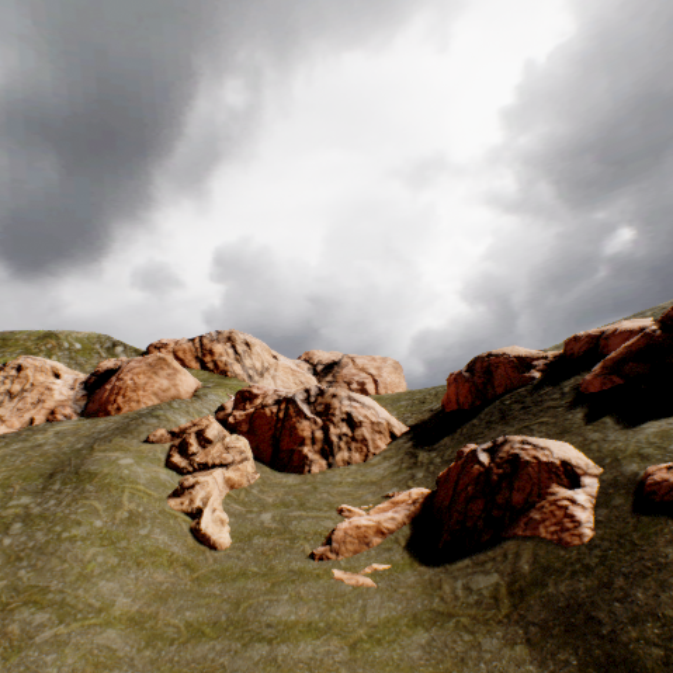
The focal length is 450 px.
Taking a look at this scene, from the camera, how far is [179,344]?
200 ft

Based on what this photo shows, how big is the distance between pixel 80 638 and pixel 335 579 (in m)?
8.04

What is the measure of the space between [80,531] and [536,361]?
83.1 ft

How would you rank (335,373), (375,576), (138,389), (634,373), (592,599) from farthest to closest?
1. (335,373)
2. (138,389)
3. (634,373)
4. (375,576)
5. (592,599)

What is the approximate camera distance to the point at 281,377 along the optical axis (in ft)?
200

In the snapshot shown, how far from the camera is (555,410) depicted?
822 inches

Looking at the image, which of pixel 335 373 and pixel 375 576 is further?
pixel 335 373

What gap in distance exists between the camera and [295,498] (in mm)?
22969

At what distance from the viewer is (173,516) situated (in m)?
19.2

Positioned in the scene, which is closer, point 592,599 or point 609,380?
point 592,599

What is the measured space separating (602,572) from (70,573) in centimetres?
1658

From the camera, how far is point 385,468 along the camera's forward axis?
25.8 metres

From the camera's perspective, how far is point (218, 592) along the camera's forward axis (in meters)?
14.7

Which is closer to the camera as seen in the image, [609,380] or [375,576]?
[375,576]

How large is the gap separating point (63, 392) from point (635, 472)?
39.7m

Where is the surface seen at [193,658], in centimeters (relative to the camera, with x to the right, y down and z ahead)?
(-396, 891, 1149)

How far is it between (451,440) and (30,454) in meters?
25.1

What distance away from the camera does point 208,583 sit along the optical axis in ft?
49.9

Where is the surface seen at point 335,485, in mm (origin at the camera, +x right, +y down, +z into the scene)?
(-165, 8435, 24679)

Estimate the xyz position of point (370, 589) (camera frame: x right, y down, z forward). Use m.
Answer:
(1.03, 8.16, 14.04)

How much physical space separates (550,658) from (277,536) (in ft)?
37.9

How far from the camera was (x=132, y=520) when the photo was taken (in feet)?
59.7

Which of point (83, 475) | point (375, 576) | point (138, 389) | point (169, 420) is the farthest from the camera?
point (138, 389)
